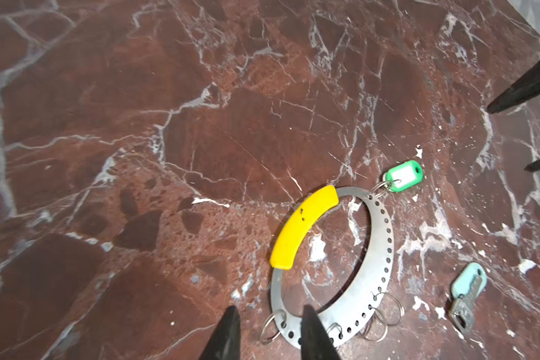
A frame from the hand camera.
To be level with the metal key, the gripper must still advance 3.8 inches.
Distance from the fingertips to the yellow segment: 4.3 inches.
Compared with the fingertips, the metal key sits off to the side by 7.2 inches to the right.
